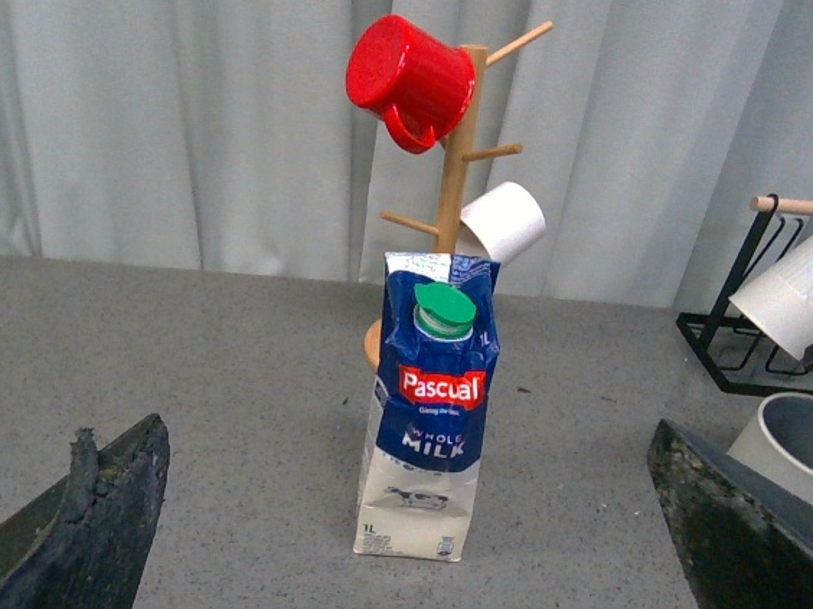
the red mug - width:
4 inches
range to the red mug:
16 inches
